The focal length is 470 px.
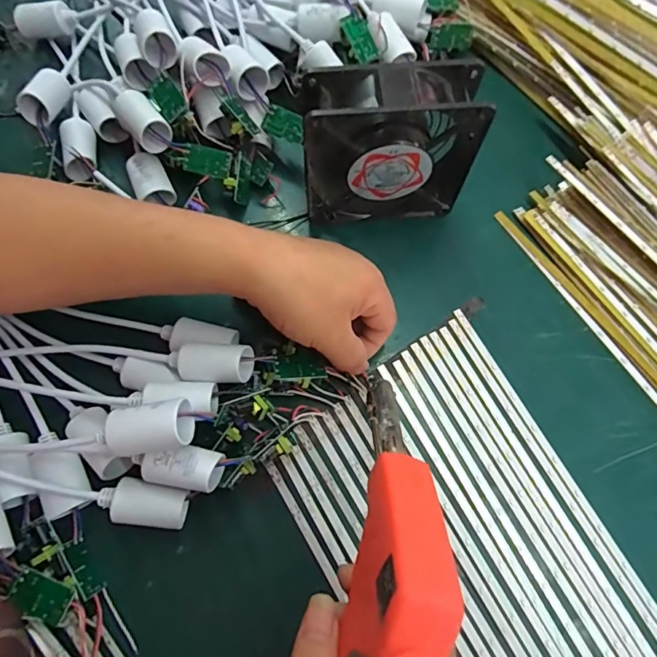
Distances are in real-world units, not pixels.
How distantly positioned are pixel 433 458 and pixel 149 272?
0.223m

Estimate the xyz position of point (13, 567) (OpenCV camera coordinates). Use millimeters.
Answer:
(-190, 144, 285)

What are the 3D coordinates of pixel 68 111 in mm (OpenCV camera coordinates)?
(-225, -187, 408)

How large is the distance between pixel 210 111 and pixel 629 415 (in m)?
0.393

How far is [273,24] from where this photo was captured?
40.4 centimetres

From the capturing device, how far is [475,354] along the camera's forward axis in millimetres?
357

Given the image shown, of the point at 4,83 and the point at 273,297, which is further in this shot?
the point at 4,83

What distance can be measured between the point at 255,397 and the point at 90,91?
1.034 feet

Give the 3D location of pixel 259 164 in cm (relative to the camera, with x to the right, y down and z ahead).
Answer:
(-5.7, -13.5, 39.0)

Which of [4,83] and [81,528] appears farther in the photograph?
[4,83]

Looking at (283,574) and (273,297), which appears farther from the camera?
(283,574)

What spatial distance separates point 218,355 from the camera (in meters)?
0.305

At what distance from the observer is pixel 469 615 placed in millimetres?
300

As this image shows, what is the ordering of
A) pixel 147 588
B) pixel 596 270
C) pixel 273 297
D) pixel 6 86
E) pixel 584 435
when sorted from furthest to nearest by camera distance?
1. pixel 6 86
2. pixel 596 270
3. pixel 584 435
4. pixel 147 588
5. pixel 273 297

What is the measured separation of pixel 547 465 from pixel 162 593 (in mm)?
271

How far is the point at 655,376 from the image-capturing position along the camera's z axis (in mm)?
353

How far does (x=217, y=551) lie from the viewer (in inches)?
12.20

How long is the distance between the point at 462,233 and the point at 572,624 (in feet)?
0.945

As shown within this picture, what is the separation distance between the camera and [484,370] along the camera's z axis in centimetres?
35.2

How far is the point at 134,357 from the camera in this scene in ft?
1.071

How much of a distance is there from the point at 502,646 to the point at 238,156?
0.388m

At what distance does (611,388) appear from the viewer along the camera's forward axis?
0.353 m

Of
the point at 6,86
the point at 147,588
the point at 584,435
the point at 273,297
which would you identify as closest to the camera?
the point at 273,297
